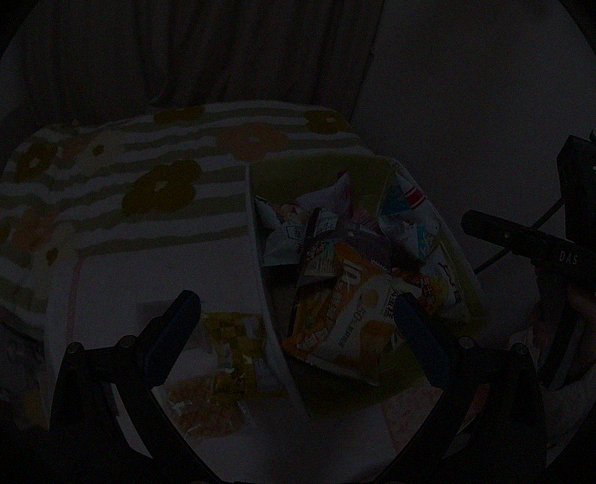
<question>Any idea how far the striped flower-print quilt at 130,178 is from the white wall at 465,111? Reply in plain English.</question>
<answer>The real-world distance between the striped flower-print quilt at 130,178 and the white wall at 465,111 is approximately 1.223 m.</answer>
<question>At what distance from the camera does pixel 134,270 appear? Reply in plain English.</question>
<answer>The camera is separated from pixel 134,270 by 0.296 m.</answer>
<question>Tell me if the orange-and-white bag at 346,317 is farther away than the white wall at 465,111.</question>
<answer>no</answer>
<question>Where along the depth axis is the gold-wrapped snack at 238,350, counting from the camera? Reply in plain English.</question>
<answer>The distance between the lens and the gold-wrapped snack at 238,350 is 0.223 m.</answer>
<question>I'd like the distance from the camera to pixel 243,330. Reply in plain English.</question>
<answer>Along the camera's viewing axis, pixel 243,330 is 0.248 m out.</answer>
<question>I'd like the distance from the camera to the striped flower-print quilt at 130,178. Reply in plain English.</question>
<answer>The striped flower-print quilt at 130,178 lies at roughly 0.643 m from the camera.</answer>
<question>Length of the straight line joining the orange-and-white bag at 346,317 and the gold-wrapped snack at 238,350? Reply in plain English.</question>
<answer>The orange-and-white bag at 346,317 and the gold-wrapped snack at 238,350 sit about 0.132 m from each other.</answer>
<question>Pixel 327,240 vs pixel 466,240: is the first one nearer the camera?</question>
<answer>yes</answer>
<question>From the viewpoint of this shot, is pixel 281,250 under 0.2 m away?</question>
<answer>no</answer>
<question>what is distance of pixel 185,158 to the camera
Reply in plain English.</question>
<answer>The estimated depth of pixel 185,158 from the camera is 0.742 m.</answer>
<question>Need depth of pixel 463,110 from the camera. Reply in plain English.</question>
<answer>As far as I can tell, pixel 463,110 is 0.582 m from the camera.</answer>
